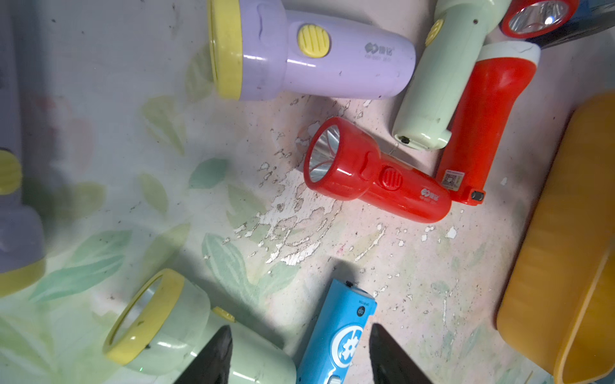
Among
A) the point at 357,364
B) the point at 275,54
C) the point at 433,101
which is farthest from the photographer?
the point at 357,364

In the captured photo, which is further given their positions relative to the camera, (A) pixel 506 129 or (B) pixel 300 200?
(A) pixel 506 129

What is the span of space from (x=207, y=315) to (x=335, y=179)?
0.339 ft

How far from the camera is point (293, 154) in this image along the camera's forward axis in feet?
0.508

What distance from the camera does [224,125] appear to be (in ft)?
0.443

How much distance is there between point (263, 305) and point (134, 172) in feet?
0.397

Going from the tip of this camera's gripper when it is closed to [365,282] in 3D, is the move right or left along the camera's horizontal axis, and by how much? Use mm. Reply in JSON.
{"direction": "right", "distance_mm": 61}

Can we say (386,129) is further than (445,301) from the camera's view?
No

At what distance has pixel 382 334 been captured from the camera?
0.275ft

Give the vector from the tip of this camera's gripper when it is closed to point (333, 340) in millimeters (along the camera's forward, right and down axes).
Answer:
(66, 25, 44)

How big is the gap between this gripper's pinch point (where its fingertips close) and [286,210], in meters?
0.081

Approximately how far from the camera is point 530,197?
280mm

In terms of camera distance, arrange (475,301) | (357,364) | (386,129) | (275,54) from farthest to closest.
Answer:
(475,301) → (357,364) → (386,129) → (275,54)

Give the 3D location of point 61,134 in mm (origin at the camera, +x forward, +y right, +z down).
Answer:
(109, -121, -34)

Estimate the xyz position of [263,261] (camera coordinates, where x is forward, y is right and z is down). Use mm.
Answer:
(161, -28, 39)

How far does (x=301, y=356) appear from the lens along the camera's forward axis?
19.1cm

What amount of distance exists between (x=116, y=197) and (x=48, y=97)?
52 millimetres

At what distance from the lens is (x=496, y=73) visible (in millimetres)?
164

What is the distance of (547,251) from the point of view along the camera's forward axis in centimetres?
25.9

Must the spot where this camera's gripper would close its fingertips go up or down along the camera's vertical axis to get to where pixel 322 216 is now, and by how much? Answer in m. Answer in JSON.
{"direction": "up", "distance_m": 0.042}

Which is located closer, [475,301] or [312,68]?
[312,68]

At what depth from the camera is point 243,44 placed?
92 millimetres

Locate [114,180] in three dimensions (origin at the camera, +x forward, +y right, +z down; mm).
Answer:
(120, -104, -13)

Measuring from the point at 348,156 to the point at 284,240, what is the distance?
0.078 m

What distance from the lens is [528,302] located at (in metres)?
0.266

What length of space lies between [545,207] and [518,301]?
0.381ft

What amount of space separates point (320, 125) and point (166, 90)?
97mm
